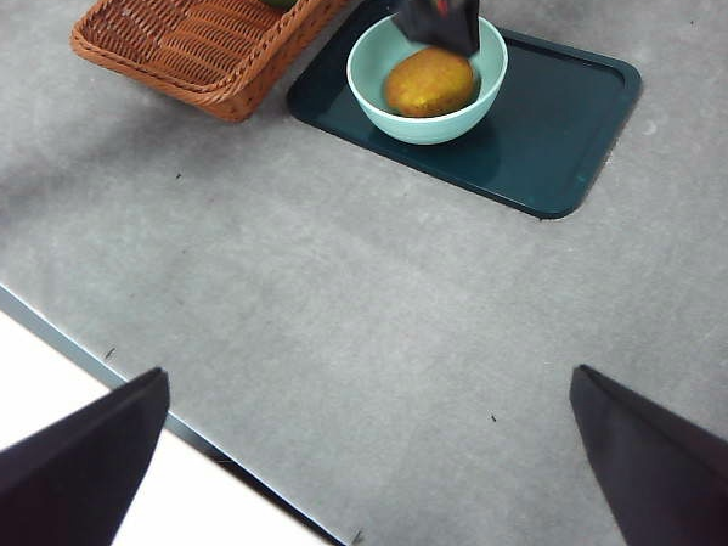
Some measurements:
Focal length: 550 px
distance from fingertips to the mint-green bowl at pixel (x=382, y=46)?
Roughly 37.7 centimetres
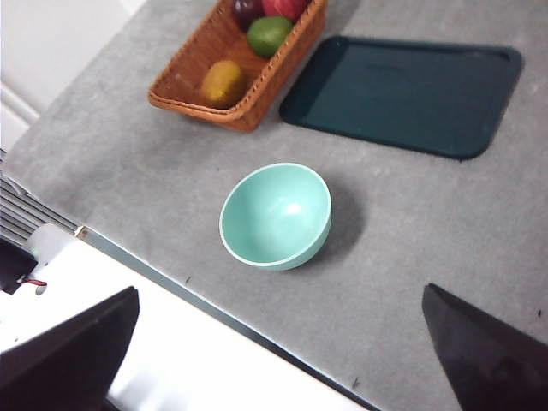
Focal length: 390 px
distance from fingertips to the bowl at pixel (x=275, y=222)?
Roughly 32.6 centimetres
